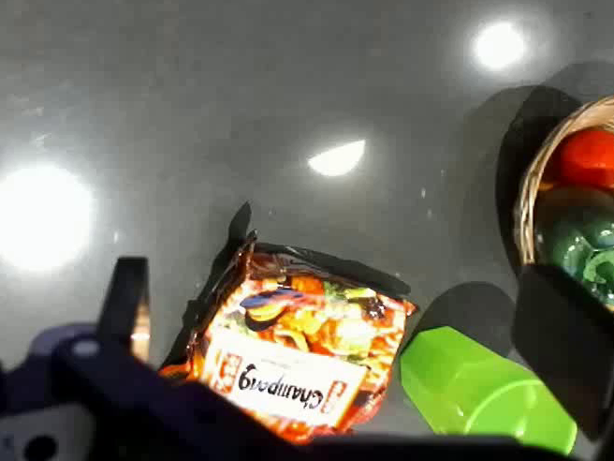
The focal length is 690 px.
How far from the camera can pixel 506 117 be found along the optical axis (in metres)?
0.550

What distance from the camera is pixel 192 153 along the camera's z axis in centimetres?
47.3

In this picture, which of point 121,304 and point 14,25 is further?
point 14,25

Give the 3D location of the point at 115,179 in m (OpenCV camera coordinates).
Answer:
(-0.132, -0.035, 0.460)

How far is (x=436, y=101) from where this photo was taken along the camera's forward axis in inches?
20.68

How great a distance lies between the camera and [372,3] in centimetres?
48.7

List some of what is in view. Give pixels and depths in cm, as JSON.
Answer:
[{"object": "cup", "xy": [472, 388], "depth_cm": 49.3}]

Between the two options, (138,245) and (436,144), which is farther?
(436,144)

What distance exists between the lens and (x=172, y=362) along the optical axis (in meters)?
0.513

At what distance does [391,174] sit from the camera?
530mm

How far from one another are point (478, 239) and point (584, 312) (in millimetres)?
438

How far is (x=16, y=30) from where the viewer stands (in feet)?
1.350

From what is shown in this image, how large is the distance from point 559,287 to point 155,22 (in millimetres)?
357

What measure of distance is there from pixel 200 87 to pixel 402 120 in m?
0.154

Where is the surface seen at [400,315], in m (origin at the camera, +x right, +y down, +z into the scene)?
(0.067, 0.063, 0.525)

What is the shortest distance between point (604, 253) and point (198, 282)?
0.275m

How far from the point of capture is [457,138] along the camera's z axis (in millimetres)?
540
